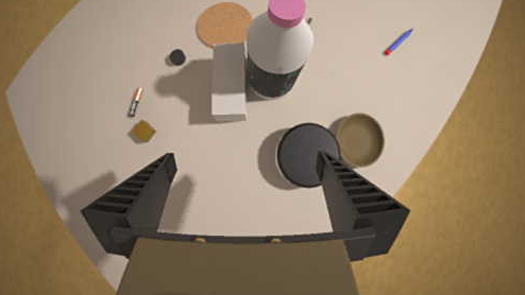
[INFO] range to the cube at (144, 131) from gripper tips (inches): 8.1
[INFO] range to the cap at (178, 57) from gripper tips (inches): 9.3
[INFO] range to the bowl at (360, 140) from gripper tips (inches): 9.0
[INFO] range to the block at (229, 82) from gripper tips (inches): 6.0
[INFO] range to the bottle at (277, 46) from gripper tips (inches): 4.1
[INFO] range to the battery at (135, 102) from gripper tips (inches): 9.6
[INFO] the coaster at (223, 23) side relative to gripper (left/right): left
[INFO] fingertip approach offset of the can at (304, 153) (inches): 4.3
